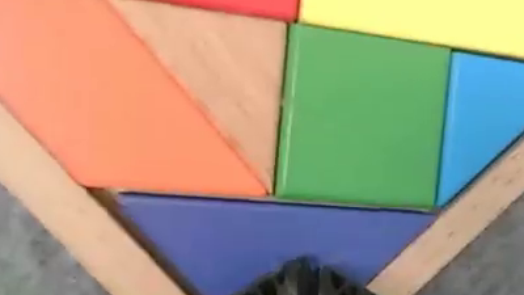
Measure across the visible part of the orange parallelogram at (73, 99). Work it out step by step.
Physical size: about 2.6 cm
Endpoints: (36, 135), (139, 37)
Size in the image = sqrt((139 - 36)^2 + (135 - 37)^2) = 142 px
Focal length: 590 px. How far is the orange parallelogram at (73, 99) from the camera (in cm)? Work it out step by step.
Distance = focal length * physical size / size in the image = 590 * 2.6 / 142 = 10.8 cm
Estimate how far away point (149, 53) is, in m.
0.112
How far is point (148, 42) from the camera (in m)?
0.112
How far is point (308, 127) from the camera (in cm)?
12.0
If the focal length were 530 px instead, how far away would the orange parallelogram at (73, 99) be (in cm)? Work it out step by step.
Distance = focal length * physical size / size in the image = 530 * 2.6 / 142 = 9.7 cm
